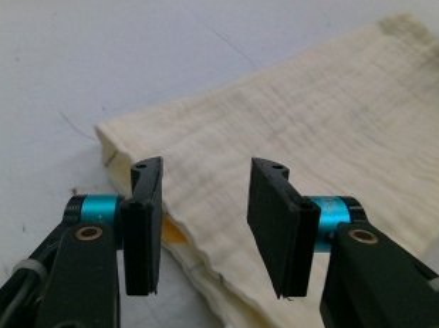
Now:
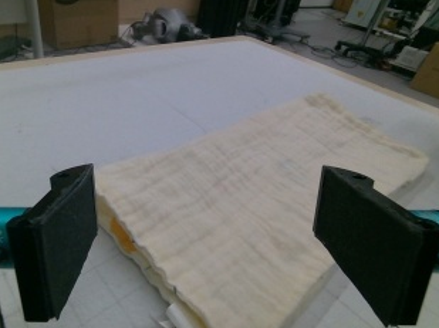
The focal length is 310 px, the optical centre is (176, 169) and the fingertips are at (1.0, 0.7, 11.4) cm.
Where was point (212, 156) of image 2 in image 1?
[267, 101]
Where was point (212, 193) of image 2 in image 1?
[265, 150]
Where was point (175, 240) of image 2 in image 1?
[219, 212]
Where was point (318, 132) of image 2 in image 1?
[400, 71]
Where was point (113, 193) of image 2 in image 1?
[138, 147]
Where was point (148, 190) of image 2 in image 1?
[185, 142]
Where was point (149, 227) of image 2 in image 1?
[188, 194]
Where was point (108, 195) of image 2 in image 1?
[132, 150]
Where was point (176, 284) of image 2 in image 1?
[222, 271]
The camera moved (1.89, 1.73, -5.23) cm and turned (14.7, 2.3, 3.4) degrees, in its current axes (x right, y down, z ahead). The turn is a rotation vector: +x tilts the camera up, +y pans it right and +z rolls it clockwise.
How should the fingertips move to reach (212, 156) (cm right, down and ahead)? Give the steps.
Match in image 1: (267, 101)
Lens distortion: small
Without the rotation = (267, 101) rotated by (-14.7, -2.3, -3.4) degrees = (250, 177)
Disparity in x = 250 - 212 = 38 px
Pixels from centre = 250 - 176 = 74 px
Depth = (focal length * move right - pixels from centre * move ahead) / disparity = (310 * 1.89 - 74 * (-5.23)) / 38 = (585.9 - (-387.02)) / 38 = 972.92 / 38 = 25.6 cm
Right of the camera = (x - centre x) * depth / focal length = (212 - 176) * 25.6 / 310 = 3.0 cm
Down from the camera = (y - centre y) * depth / focal length = (156 - 169) * 25.6 / 310 = -1.1 cm
Offset = (right, down, depth) - fingertips = (3.0, -1.1, 25.6) - (1.0, 0.7, 11.4) = (2.0, -1.8, 14.2) cm
Between the fingers? no
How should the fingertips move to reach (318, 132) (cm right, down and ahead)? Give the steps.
Match in image 1: (400, 71)
Lens distortion: small
Without the rotation = (400, 71) rotated by (-14.7, -2.3, -3.4) degrees = (368, 143)
Disparity in x = 368 - 318 = 50 px
Pixels from centre = 368 - 176 = 192 px
Depth = (focal length * move right - pixels from centre * move ahead) / disparity = (310 * 1.89 - 192 * (-5.23)) / 50 = (585.9 - (-1004.16)) / 50 = 1590.06 / 50 = 31.8 cm
Right of the camera = (x - centre x) * depth / focal length = (318 - 176) * 31.8 / 310 = 14.6 cm
Down from the camera = (y - centre y) * depth / focal length = (132 - 169) * 31.8 / 310 = -3.8 cm
Offset = (right, down, depth) - fingertips = (14.6, -3.8, 31.8) - (1.0, 0.7, 11.4) = (13.6, -4.5, 20.4) cm
Between the fingers? no
